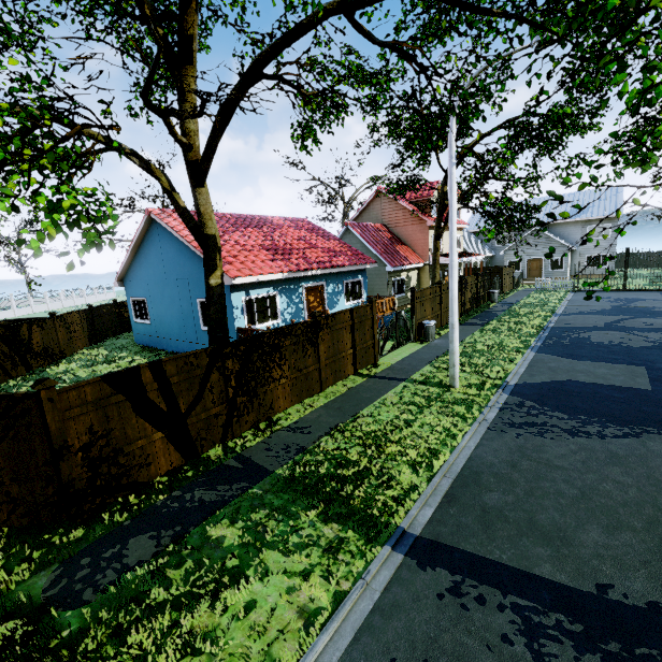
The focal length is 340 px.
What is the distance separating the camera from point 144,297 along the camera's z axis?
18474mm

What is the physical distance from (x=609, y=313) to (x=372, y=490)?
21.2 meters

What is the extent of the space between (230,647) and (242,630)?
0.20 meters

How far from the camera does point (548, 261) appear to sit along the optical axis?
118 ft

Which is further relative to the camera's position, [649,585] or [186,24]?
[186,24]

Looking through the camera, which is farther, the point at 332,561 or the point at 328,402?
the point at 328,402

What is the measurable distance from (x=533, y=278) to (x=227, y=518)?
40416 mm

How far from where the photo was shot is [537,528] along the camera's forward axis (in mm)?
5363

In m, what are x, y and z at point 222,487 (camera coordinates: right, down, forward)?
(-2.12, 3.07, 6.82)

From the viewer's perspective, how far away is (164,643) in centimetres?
410

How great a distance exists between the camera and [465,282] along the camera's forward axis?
2184 cm

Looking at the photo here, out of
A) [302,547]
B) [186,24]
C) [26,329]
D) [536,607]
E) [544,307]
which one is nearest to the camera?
[536,607]

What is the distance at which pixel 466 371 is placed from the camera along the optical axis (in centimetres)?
1217

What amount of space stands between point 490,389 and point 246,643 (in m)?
9.14

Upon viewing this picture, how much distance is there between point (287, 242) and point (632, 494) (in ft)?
53.3

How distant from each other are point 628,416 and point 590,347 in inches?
263

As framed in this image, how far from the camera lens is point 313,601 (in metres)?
4.49

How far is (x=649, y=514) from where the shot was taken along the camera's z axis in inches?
214

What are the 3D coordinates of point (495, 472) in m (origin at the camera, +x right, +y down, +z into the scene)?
(3.26, 2.79, 6.77)

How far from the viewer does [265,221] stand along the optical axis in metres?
19.8

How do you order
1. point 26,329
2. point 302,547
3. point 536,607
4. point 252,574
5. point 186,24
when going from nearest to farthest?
point 536,607 → point 252,574 → point 302,547 → point 186,24 → point 26,329

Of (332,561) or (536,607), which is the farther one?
(332,561)

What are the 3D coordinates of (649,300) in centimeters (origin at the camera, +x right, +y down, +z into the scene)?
(2171, -209, 2312)
